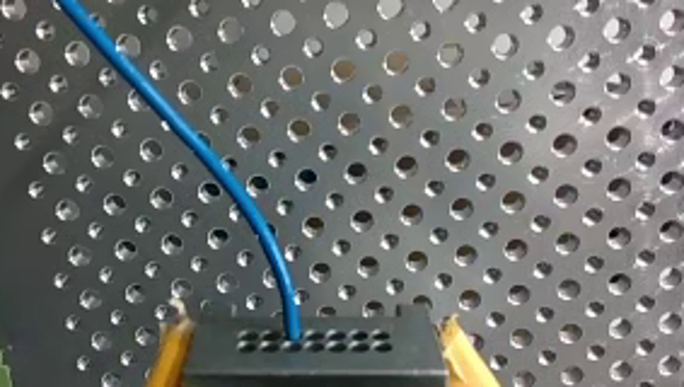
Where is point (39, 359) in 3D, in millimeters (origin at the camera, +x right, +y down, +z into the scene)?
(-135, 74, 315)

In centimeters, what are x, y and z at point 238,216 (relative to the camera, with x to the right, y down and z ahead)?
(-4.3, 0.9, 30.0)

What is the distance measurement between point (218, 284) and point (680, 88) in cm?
19.6

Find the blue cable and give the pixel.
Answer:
(194, 139)

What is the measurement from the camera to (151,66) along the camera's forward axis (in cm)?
28.2

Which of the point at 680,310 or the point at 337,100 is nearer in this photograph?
the point at 337,100

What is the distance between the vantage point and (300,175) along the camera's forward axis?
0.979 ft

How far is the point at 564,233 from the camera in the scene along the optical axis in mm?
305

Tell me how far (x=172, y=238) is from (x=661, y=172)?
0.198 meters

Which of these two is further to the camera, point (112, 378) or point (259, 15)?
point (112, 378)

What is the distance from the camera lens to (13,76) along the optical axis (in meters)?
0.283

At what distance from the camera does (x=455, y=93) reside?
284 millimetres

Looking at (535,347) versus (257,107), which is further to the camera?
(535,347)

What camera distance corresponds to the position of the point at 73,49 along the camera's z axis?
0.924 feet

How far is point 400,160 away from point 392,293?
56 mm

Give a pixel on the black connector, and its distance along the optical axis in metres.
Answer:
[315,366], 0.118 metres

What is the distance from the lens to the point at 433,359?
121 millimetres

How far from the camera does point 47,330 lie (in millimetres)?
312

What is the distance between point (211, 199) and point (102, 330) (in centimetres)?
7.8
